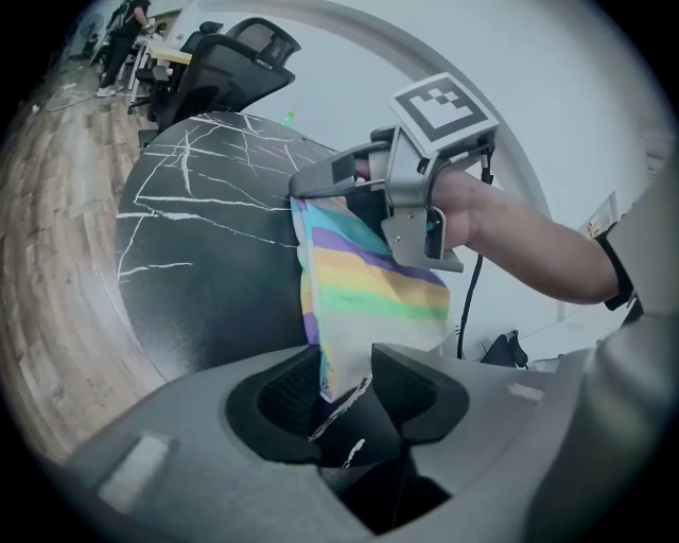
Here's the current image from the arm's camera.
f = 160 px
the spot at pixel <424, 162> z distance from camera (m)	0.089
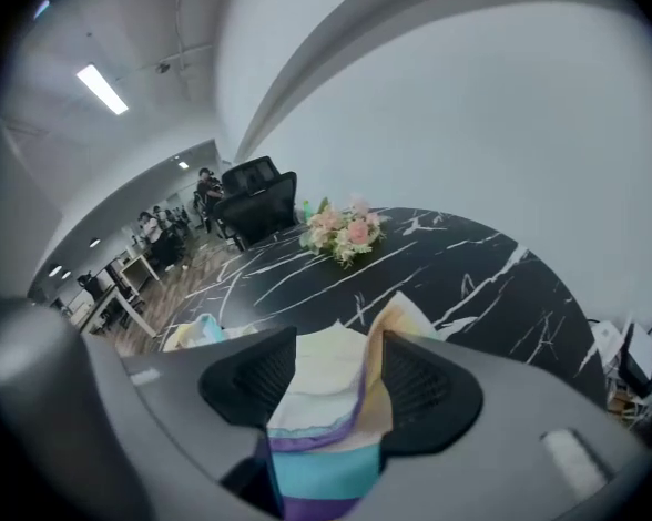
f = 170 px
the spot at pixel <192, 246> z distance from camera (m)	3.823
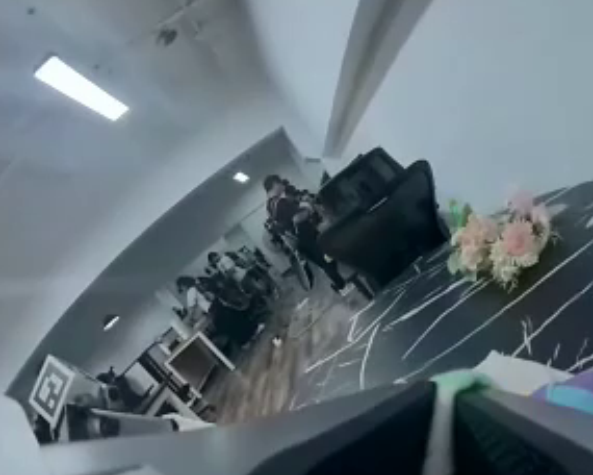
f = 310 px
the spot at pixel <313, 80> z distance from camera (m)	2.184
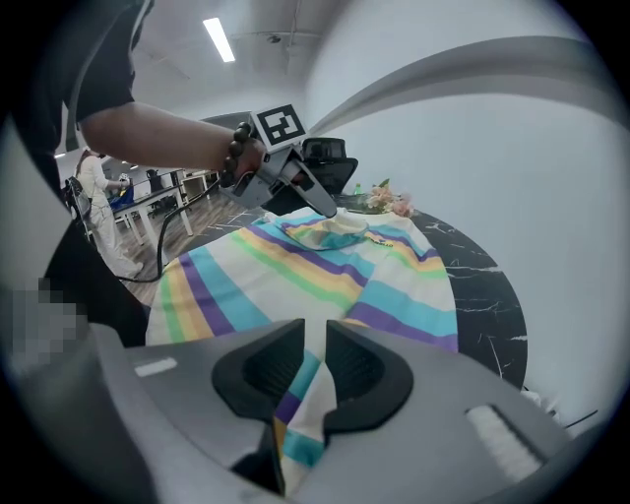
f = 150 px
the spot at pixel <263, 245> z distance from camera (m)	0.291
